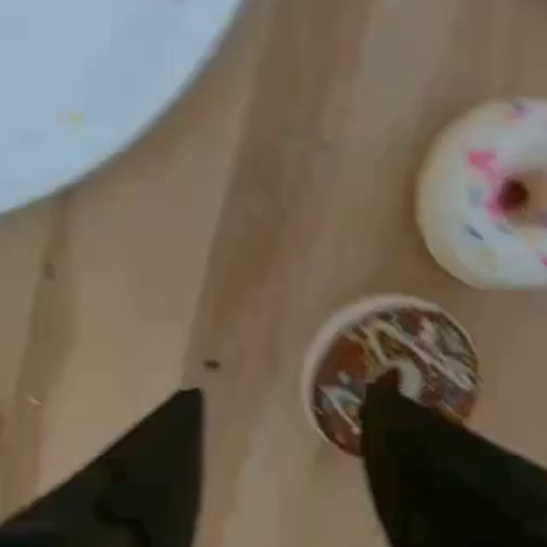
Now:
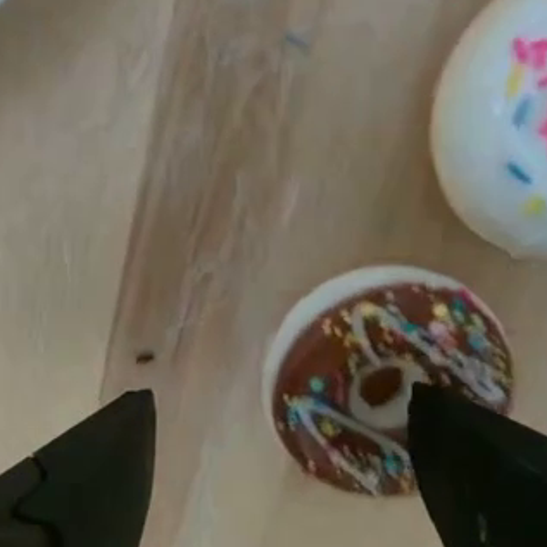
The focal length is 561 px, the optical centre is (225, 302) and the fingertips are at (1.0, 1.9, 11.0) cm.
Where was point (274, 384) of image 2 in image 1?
[311, 379]
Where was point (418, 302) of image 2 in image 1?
[412, 319]
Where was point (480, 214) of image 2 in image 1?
[450, 259]
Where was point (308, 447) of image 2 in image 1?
[337, 426]
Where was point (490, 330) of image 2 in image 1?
[462, 339]
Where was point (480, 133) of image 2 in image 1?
[449, 206]
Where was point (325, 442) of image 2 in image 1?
[350, 421]
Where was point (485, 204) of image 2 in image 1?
[454, 253]
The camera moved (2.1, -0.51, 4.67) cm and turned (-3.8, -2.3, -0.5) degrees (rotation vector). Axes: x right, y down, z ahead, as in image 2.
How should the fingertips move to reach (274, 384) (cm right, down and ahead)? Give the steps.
Match in image 1: (311, 379)
Lens distortion: small
Without the rotation = (311, 379) rotated by (3.8, 2.3, 0.5) degrees = (333, 343)
Shift in x = 333 - 274 = 59 px
Pixels from centre = 333 - 225 = 108 px
Depth = (focal length * move right - pixels from centre * move ahead) / shift = (561 * 2.1 - 108 * 4.67) / 59 = (1178.1 - 504.36) / 59 = 673.74 / 59 = 11.4 cm
Right of the camera = (x - centre x) * depth / focal length = (274 - 225) * 11.4 / 561 = 1.0 cm
Down from the camera = (y - centre y) * depth / focal length = (384 - 302) * 11.4 / 561 = 1.7 cm
From the fingertips = (right, down, depth) - fingertips = (1.0, 1.7, 11.4) - (1.0, 1.9, 11.0) = (0.0, -0.2, 0.4) cm
Would closing now pinch that exact spot? maybe
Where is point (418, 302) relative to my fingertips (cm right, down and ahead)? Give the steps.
Match in image 1: (412, 319)
Lens distortion: small
Without the rotation = (412, 319) rotated by (3.8, 2.3, 0.5) degrees = (437, 284)
Shift in x = 437 - 418 = 19 px
Pixels from centre = 437 - 225 = 212 px
Depth = (focal length * move right - pixels from centre * move ahead) / shift = (561 * 2.1 - 212 * 4.67) / 19 = (1178.1 - 990.04) / 19 = 188.06 / 19 = 9.9 cm
Right of the camera = (x - centre x) * depth / focal length = (418 - 225) * 9.9 / 561 = 3.4 cm
Down from the camera = (y - centre y) * depth / focal length = (302 - 302) * 9.9 / 561 = 0.0 cm
From the fingertips = (right, down, depth) - fingertips = (3.4, 0.0, 9.9) - (1.0, 1.9, 11.0) = (2.4, -1.9, -1.1) cm
Would closing now pinch that exact spot? no
